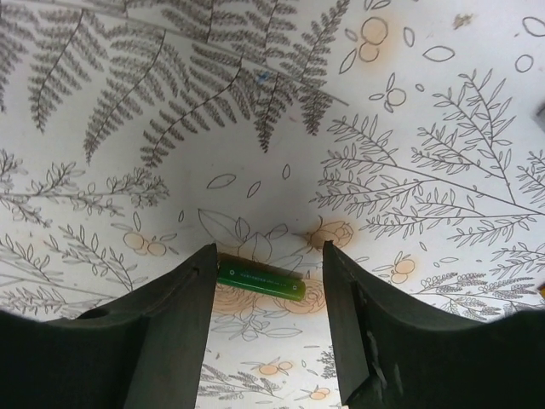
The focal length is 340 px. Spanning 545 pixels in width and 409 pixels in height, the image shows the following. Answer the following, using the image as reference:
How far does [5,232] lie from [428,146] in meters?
0.179

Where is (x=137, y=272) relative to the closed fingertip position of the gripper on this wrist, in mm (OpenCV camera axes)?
(-62, 11, 8)

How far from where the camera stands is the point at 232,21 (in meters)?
0.104

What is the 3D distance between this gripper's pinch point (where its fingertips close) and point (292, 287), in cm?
2.4

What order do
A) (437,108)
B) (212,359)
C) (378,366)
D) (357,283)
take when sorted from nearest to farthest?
(378,366), (357,283), (437,108), (212,359)

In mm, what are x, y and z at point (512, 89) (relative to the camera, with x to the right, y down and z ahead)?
(87, -44, 121)

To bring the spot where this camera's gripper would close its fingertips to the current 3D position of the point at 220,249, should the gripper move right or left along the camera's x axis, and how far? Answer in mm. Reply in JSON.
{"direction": "left", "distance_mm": 22}

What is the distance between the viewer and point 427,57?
0.113 meters

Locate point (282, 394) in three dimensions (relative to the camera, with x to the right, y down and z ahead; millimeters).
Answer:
(6, 126, 224)

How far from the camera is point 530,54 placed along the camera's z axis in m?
0.115

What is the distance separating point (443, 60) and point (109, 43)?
0.364ft

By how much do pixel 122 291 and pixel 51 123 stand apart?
85 millimetres

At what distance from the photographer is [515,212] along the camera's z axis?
152mm

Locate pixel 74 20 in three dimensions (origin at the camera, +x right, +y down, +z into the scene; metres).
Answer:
(-0.061, -0.057, 0.101)

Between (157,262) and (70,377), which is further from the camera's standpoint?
(157,262)

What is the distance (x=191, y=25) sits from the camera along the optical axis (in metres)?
0.104

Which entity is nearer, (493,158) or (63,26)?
(63,26)

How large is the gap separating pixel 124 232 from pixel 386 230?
0.382 feet

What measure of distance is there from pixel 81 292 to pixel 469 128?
0.615 feet

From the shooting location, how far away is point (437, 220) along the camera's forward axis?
151 mm

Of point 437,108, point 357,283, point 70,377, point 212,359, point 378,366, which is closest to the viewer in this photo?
point 70,377

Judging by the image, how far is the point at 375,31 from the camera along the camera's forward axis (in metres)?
0.108

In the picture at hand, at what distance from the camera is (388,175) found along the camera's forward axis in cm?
13.7

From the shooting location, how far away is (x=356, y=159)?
132 mm

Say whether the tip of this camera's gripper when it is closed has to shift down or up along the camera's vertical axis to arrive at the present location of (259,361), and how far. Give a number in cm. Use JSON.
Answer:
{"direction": "down", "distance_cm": 7.4}

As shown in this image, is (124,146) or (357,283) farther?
(124,146)

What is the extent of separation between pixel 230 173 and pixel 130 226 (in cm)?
5.0
